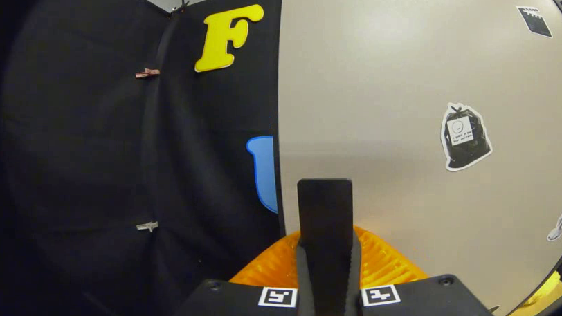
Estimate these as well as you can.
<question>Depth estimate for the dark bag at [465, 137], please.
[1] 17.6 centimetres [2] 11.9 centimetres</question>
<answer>[2]</answer>
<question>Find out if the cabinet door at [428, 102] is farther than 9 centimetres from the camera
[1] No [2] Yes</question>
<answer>[2]</answer>
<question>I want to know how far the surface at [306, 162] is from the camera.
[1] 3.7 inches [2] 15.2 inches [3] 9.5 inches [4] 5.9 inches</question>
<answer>[4]</answer>
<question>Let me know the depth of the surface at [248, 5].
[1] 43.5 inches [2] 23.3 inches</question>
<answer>[2]</answer>
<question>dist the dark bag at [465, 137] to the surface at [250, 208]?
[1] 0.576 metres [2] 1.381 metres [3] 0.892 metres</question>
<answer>[1]</answer>
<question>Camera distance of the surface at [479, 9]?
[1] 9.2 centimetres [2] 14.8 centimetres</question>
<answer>[1]</answer>
